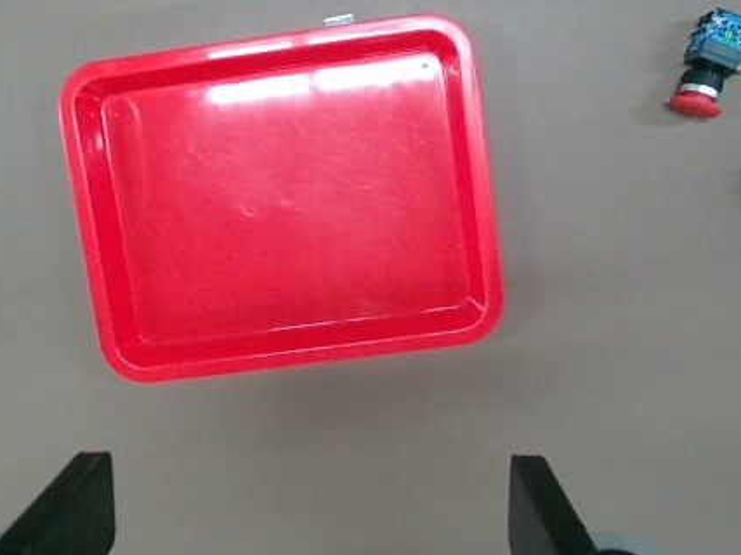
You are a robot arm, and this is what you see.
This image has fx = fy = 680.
The red tray is roughly 331 mm across.
